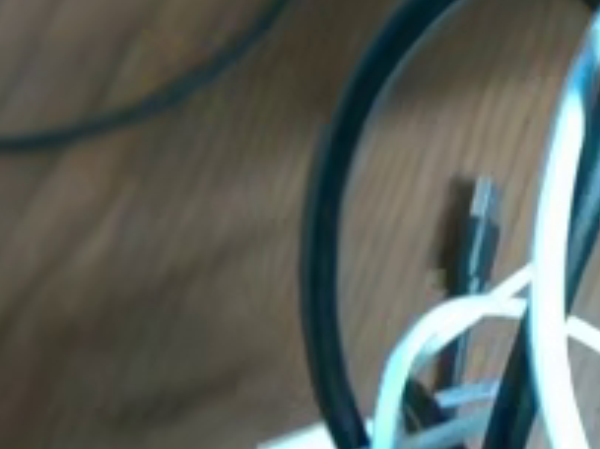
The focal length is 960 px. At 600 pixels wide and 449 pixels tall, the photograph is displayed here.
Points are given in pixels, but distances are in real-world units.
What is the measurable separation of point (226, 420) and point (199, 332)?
26 mm

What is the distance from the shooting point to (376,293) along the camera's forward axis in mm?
283

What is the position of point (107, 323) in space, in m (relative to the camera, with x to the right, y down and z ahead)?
(-0.051, 0.027, 0.289)

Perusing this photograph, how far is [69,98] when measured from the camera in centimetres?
30.9

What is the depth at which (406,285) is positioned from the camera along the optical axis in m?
0.283

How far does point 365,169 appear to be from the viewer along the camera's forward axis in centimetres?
29.4

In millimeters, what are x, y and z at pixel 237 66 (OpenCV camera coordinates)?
(-18, -49, 307)

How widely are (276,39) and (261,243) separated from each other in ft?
0.216

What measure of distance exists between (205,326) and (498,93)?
0.112 meters

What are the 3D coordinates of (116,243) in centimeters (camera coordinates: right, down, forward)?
(-5.0, 0.5, 29.5)

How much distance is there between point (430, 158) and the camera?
0.961 feet

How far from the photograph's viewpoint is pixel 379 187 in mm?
292

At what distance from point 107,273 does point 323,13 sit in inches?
4.02

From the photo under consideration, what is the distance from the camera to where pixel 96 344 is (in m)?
0.288

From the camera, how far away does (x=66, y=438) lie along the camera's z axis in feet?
0.923

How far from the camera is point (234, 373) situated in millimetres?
281

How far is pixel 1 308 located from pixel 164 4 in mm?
102

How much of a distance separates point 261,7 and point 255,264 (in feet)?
0.273
